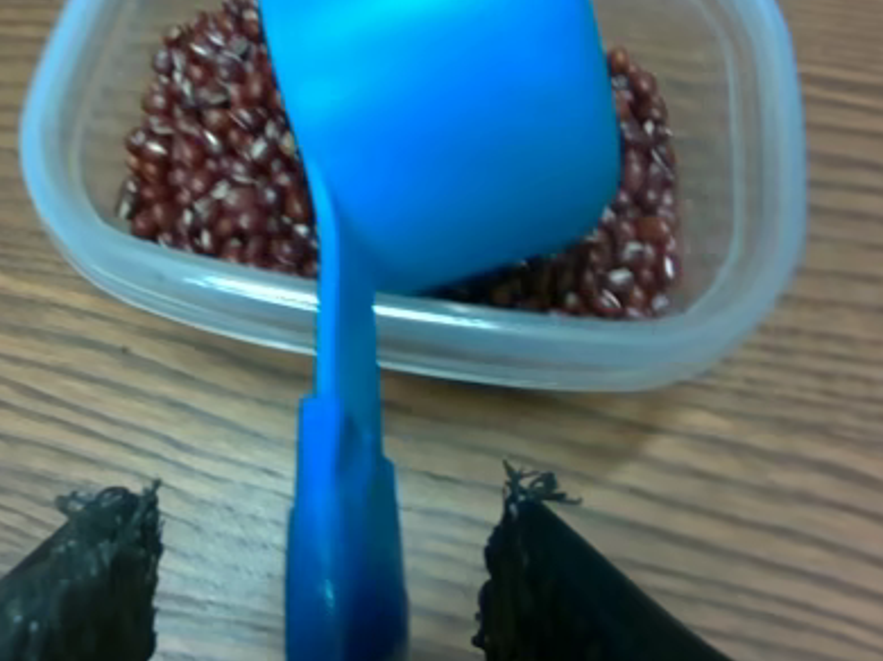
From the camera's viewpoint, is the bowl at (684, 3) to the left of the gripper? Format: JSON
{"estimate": false}
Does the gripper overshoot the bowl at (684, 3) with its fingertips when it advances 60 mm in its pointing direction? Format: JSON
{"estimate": false}
